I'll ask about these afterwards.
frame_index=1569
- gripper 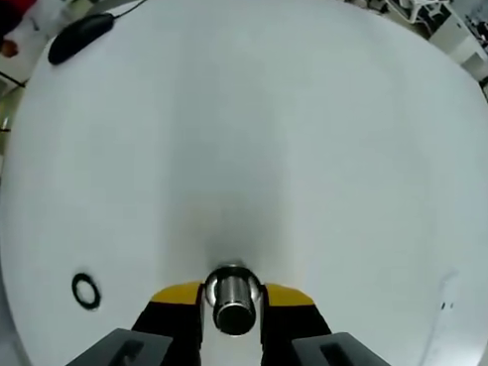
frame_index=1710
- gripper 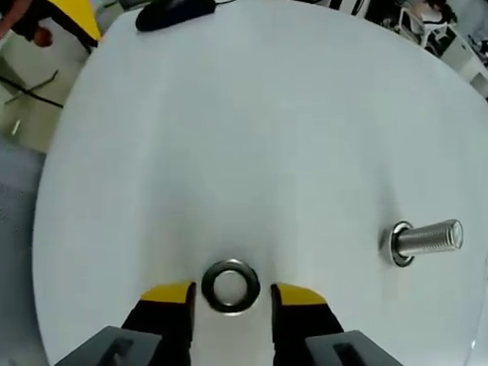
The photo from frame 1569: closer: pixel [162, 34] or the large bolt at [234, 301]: large bolt at [234, 301]
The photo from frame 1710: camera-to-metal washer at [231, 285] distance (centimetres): 11.7
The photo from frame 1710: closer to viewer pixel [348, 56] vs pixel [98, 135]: pixel [98, 135]
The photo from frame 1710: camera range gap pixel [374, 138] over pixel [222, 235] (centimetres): 3.4
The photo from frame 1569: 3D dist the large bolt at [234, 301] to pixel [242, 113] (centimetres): 13.6
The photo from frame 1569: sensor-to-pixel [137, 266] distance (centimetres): 13.5
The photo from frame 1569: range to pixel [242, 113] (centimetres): 16.4
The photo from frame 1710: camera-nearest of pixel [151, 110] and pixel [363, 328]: pixel [363, 328]
